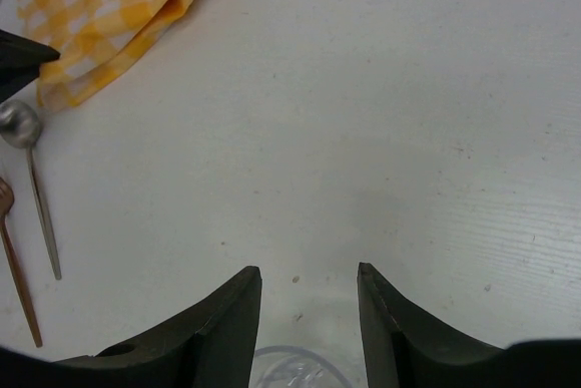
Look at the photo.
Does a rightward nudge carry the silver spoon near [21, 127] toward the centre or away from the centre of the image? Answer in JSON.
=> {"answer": "toward the centre"}
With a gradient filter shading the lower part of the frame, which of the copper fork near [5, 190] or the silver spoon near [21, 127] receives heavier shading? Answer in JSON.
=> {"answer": "the copper fork"}
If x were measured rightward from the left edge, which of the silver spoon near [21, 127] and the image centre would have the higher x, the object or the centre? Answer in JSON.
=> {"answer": "the centre"}
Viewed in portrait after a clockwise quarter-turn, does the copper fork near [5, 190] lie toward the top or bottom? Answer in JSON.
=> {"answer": "top"}
